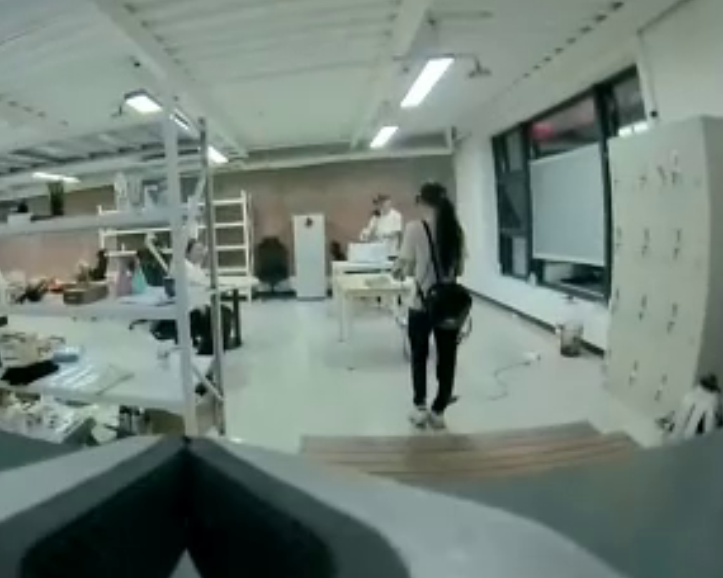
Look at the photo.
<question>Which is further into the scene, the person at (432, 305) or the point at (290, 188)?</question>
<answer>The point at (290, 188)</answer>
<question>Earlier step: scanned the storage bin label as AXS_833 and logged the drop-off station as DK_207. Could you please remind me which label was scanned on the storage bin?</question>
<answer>The storage bin label was scanned as AXS_833.</answer>
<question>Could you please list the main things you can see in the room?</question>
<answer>People, shelves, tables, lockers, windows, a ladder-like white rack, a black bag and ceiling lights.</answer>
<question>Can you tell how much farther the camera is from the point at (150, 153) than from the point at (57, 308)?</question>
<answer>~0.45 metres</answer>
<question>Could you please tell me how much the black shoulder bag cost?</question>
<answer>I'm sorry, but the photo can't show what the bag cost.</answer>
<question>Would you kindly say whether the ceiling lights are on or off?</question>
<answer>They are on.</answer>
